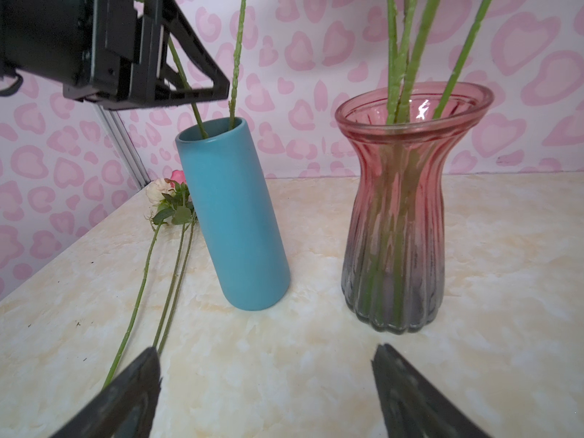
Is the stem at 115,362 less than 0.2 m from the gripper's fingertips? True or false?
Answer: False
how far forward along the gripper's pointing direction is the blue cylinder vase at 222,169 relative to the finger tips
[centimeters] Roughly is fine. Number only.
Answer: 16
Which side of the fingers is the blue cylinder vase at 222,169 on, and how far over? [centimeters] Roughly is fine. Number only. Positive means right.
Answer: -4
